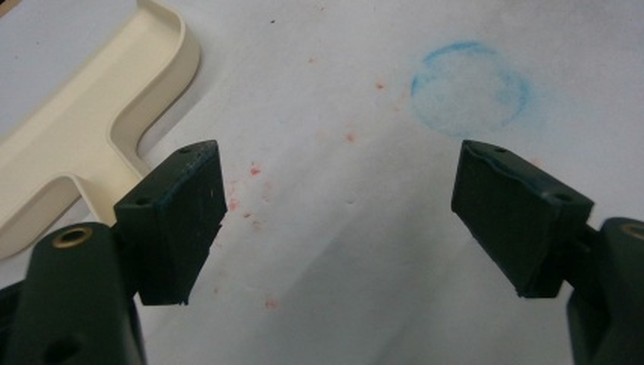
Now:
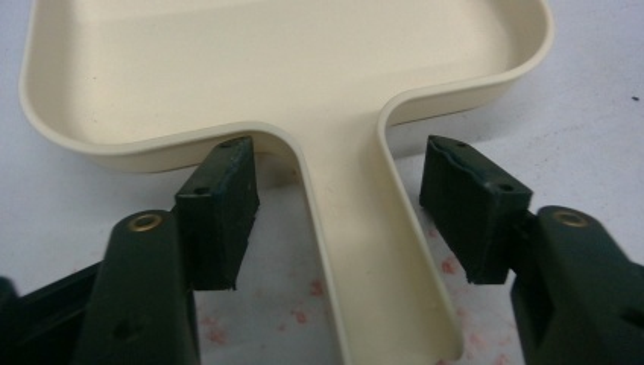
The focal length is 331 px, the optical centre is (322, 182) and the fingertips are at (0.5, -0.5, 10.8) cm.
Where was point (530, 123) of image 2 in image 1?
[221, 71]
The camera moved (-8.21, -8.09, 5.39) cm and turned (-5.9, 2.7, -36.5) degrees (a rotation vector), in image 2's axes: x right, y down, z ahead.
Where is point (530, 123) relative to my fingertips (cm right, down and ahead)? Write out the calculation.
Match in image 1: (221, 71)
Lens distortion: small
Corrected for the turn = (221, 71) rotated by (5.9, -2.7, 36.5) degrees = (302, -14)
Shift in x = 302 - 530 = -228 px
Pixels from centre = 302 - 322 = -20 px
Depth = (focal length · move right - pixels from centre · move ahead) / shift = (331 · (-8.21) - (-20) · 5.39) / (-228) = (-2717.51 - (-107.8)) / (-228) = -2609.71 / (-228) = 11.4 cm
Right of the camera ≈ 7.3 cm
Down from the camera ≈ -2.1 cm
Offset = (right, down, depth) - fingertips = (7.3, -2.1, 11.4) - (0.5, -0.5, 10.8) = (6.8, -1.6, 0.6) cm
Between the fingers? no
